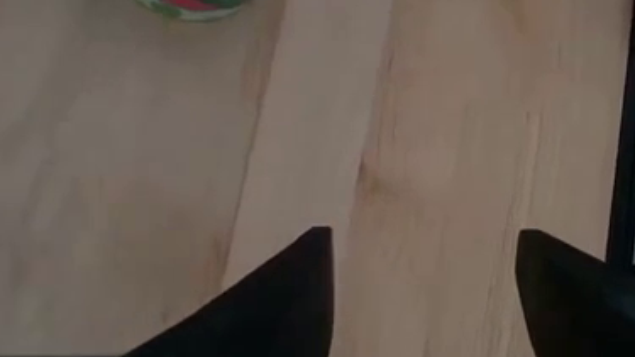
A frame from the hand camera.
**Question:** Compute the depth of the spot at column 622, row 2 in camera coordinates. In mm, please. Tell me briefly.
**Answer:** The spot at column 622, row 2 has a depth from the camera of 293 millimetres.

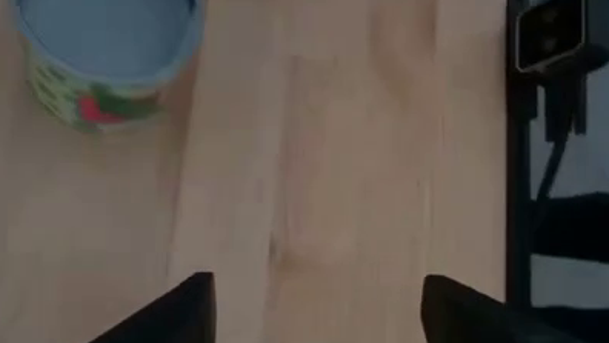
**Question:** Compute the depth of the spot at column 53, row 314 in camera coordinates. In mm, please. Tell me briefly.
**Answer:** The spot at column 53, row 314 has a depth from the camera of 191 millimetres.

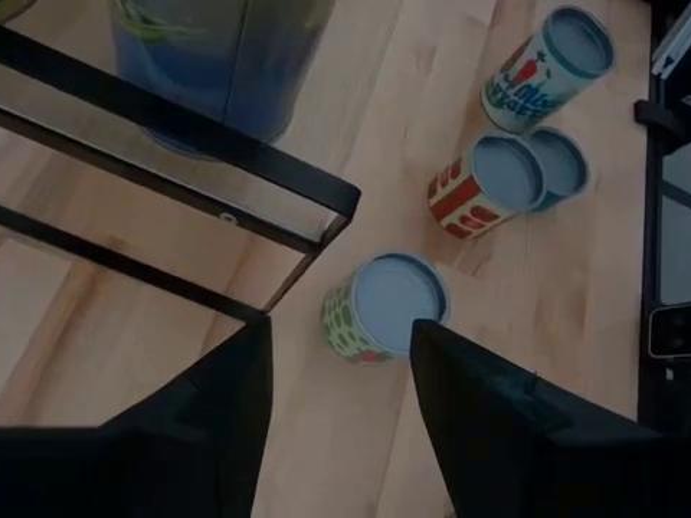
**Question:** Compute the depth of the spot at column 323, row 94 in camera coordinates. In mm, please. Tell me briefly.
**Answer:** The spot at column 323, row 94 has a depth from the camera of 195 millimetres.

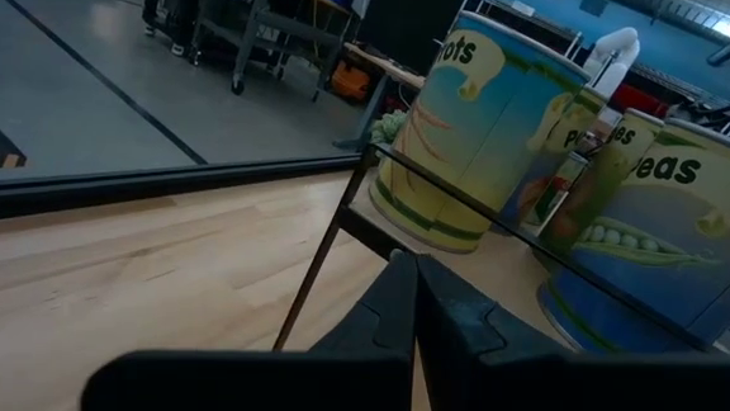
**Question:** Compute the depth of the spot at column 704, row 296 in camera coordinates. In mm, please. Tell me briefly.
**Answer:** The spot at column 704, row 296 has a depth from the camera of 158 millimetres.

